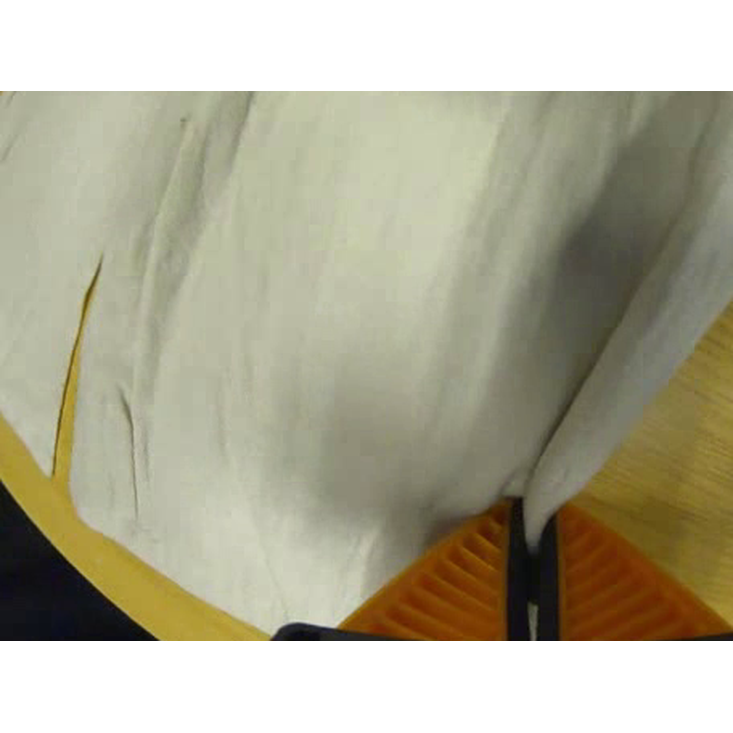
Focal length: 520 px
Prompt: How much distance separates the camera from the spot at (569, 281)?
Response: around 4.8 inches

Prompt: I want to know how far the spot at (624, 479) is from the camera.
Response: around 5.0 inches

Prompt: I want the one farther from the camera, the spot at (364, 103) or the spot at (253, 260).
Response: the spot at (253, 260)

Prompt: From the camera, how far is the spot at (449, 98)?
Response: around 5.0 inches

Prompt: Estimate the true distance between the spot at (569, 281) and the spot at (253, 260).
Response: around 3.8 inches

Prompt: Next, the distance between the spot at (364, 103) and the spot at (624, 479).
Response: around 5.8 inches

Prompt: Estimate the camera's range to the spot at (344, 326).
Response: around 5.9 inches

